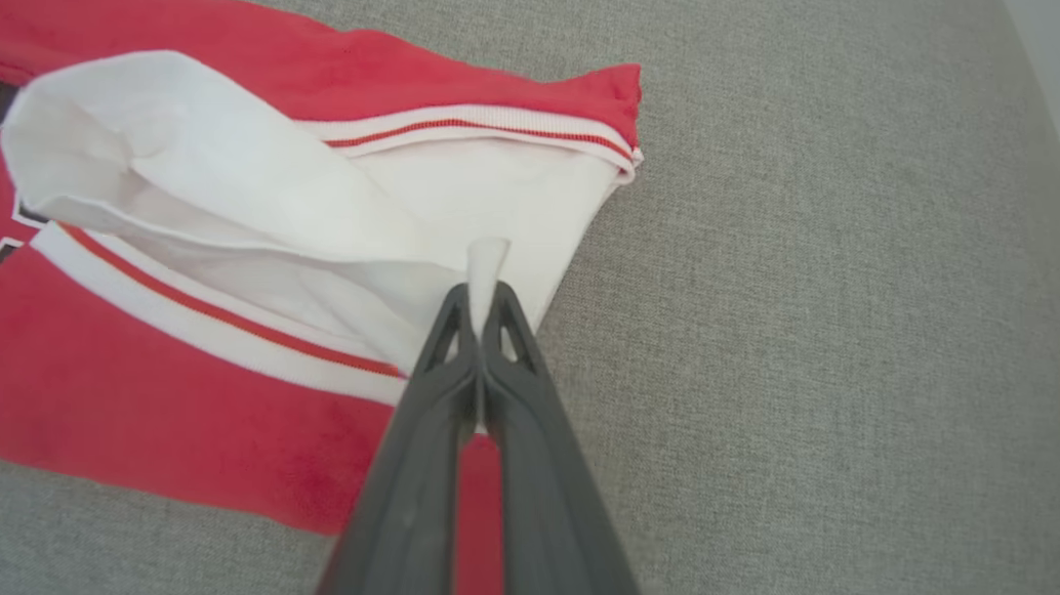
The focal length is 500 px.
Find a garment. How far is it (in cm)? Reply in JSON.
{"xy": [79, 348], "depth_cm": 14.7}
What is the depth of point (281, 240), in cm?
14.5
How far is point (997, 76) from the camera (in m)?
0.256
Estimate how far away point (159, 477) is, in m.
0.145
